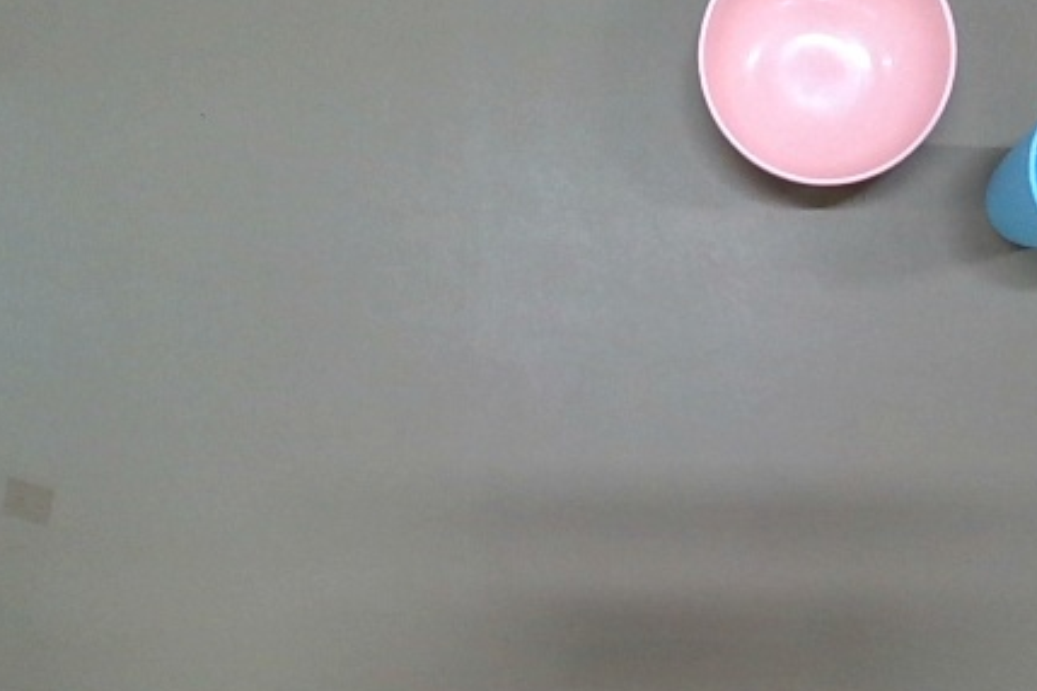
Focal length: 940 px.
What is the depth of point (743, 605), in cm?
57.1
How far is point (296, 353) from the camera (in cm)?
56.7
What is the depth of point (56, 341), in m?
0.570
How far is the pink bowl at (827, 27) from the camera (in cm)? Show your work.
Actual size: about 13.9 cm
Edges: (699, 54), (956, 54)
Size in the image = 956 - 699 = 257 px
Distance = focal length * actual size / size in the image = 940 * 13.9 / 257 = 50.8 cm
